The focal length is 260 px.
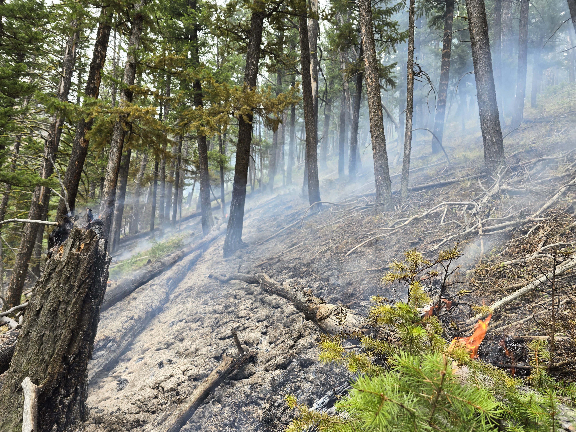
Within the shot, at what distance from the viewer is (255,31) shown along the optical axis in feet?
29.2

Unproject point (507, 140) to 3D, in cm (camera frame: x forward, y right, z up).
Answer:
(1070, 899, 308)

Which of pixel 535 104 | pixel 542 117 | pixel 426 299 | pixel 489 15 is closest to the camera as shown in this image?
pixel 426 299

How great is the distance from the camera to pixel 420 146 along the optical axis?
20125 millimetres

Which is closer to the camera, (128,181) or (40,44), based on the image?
(40,44)

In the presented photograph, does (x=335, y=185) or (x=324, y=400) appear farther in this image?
(x=335, y=185)

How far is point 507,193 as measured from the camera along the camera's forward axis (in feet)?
18.4

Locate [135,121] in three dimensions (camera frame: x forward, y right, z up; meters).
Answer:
(8.72, -5.09, 3.15)

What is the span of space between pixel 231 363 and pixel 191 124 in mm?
7587

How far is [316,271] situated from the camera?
611cm

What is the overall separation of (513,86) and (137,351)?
22052mm

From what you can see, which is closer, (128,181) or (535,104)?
(535,104)

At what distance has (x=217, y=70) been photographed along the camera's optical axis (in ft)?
40.8

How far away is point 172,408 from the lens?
3.13m

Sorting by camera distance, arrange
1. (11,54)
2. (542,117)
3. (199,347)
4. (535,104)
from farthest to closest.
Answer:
(535,104) > (542,117) > (11,54) > (199,347)

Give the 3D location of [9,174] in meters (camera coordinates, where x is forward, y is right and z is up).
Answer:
(6.54, -6.97, 1.04)

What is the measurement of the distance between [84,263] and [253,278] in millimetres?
4228

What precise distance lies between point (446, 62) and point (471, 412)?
17.4m

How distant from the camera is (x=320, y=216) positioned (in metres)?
10.2

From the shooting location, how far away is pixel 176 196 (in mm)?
19953

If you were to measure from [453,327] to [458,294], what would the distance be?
2.43 feet

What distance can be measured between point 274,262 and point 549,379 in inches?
256

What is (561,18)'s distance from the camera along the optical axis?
74.9 feet
